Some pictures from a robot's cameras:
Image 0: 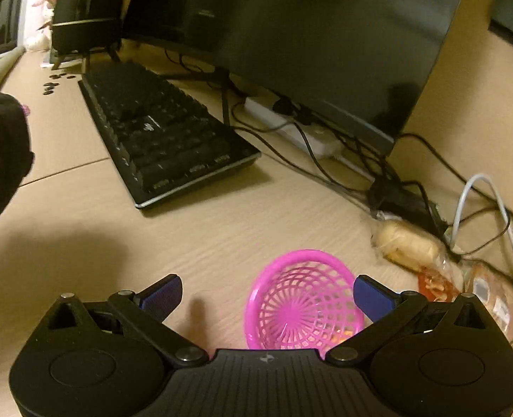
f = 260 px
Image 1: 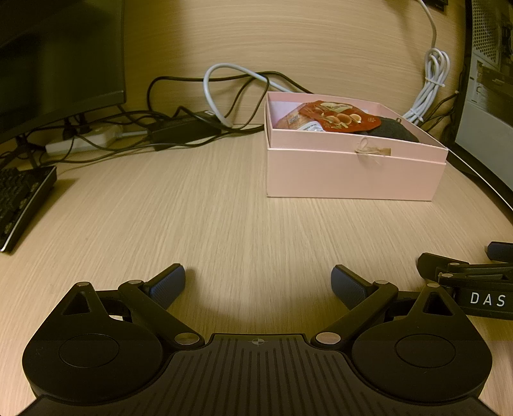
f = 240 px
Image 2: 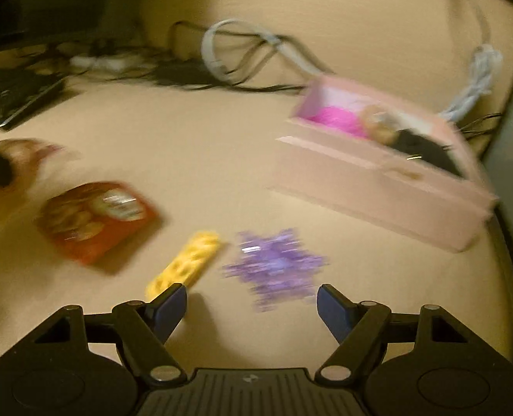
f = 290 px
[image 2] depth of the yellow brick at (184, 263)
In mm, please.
175 millimeters
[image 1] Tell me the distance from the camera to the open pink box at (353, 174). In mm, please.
198 millimeters
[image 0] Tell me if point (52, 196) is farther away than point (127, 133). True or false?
false
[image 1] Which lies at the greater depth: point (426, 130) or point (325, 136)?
point (426, 130)
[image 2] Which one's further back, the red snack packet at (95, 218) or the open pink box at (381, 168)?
the open pink box
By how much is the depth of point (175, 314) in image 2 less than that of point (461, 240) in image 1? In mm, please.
57 millimeters
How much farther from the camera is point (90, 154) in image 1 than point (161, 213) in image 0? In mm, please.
110 millimeters
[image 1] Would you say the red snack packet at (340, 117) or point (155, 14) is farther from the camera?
point (155, 14)
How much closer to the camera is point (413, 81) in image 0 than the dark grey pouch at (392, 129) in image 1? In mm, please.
35 millimeters
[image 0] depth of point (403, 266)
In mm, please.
217 millimeters
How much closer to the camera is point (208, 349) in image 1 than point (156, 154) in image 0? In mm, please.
156 millimeters
